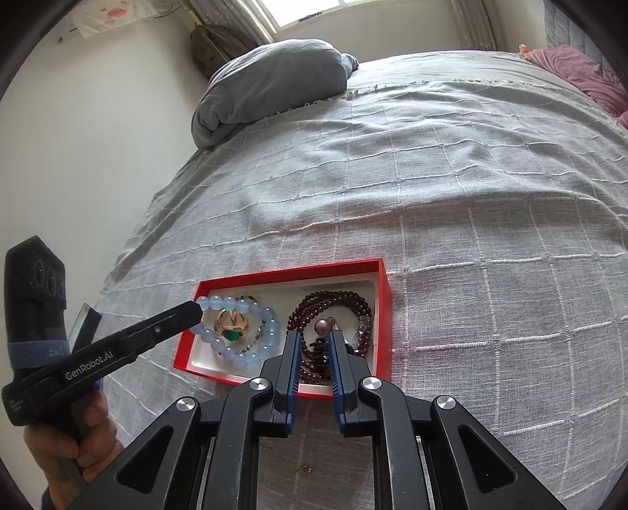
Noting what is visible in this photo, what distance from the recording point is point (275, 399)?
0.074 meters

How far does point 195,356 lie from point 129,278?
1.562ft

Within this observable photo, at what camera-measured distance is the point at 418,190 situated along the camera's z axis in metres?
0.240

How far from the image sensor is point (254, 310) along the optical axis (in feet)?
0.631

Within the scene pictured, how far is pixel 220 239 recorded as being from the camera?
0.368m

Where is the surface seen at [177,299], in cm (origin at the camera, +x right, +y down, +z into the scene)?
(-21.6, 3.6, 33.4)

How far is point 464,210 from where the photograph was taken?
20.0 centimetres

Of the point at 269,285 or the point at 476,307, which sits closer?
the point at 476,307

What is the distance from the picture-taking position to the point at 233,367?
178 millimetres

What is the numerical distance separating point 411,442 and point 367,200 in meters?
0.243

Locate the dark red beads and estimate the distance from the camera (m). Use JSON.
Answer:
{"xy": [334, 310], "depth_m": 0.171}

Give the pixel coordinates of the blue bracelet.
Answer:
(251, 334)

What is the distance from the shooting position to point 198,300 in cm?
16.7

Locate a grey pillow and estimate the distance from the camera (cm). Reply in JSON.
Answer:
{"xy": [275, 79], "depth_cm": 54.0}

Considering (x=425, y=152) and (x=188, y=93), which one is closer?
(x=425, y=152)

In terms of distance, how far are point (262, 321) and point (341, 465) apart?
0.429 ft

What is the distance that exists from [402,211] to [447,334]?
0.129m

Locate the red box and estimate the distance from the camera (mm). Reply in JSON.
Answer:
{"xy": [383, 314], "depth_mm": 145}

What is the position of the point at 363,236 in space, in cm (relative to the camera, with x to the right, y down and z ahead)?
(4.9, -4.1, 24.4)

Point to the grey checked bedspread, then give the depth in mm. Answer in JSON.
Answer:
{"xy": [471, 196], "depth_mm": 194}

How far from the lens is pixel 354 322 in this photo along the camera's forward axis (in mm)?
161

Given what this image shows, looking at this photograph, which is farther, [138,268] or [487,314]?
[138,268]

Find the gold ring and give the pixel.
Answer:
(232, 324)
